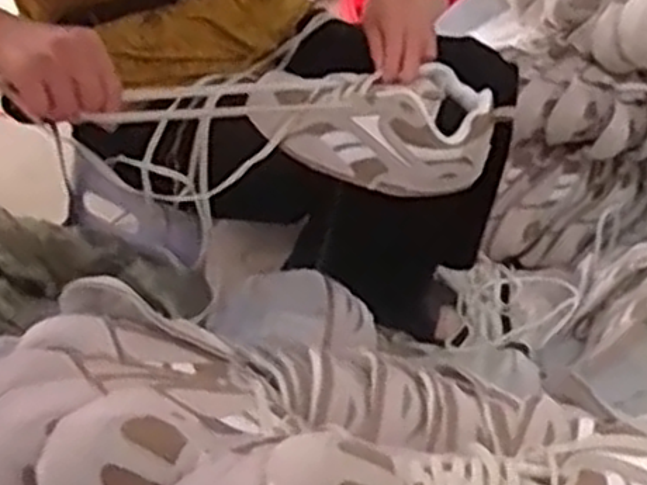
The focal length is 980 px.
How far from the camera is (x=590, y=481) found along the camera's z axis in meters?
0.617

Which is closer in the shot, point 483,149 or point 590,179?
point 483,149

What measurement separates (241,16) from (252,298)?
31.6 cm

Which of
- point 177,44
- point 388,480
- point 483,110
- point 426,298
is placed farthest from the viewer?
point 426,298

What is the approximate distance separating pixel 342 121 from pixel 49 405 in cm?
43.9

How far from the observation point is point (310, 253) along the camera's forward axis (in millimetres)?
1047

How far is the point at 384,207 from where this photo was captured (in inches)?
39.10

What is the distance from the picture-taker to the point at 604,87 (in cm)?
129.4

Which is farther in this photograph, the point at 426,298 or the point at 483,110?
the point at 426,298

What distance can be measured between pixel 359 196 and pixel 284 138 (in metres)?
0.098

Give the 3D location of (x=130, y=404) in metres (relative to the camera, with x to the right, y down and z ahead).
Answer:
(-0.121, 0.102, 0.623)

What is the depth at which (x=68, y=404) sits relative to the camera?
616 mm

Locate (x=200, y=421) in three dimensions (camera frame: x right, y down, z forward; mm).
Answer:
(-79, 116, 638)

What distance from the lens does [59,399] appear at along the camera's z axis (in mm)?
615

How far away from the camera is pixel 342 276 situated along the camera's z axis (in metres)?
1.038

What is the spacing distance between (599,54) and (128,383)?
86.7 cm

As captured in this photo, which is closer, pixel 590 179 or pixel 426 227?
pixel 426 227

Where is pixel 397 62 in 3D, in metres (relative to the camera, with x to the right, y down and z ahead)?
(0.072, -0.176, 0.948)

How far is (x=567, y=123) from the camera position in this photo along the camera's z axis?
1289mm

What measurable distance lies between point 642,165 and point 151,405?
3.155ft

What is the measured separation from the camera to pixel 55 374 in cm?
63.0

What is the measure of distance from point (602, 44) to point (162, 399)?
86.2 cm

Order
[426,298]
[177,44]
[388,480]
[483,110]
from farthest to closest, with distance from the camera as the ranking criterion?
[426,298]
[177,44]
[483,110]
[388,480]
